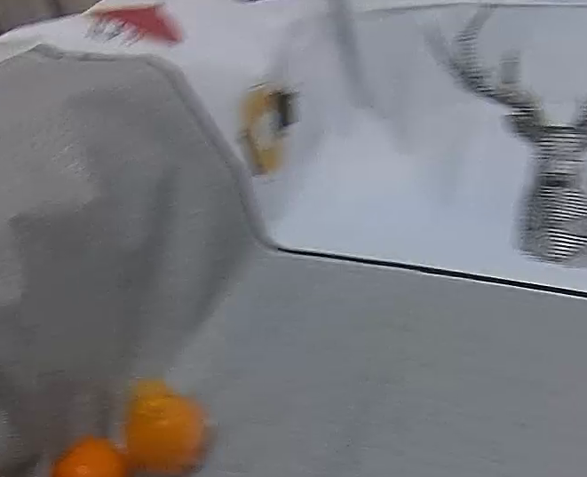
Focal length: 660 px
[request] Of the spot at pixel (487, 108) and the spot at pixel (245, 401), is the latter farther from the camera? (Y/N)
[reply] N
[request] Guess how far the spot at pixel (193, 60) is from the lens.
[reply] Roughly 39.4 centimeters from the viewpoint.
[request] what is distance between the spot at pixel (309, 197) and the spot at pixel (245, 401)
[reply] Looks like 18.0 centimeters.
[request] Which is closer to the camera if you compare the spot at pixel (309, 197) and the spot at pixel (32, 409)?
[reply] It's the spot at pixel (32, 409).
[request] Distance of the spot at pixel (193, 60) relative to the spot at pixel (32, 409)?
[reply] Roughly 22.8 centimeters in a straight line.
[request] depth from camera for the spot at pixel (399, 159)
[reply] Depth: 48.4 centimeters.
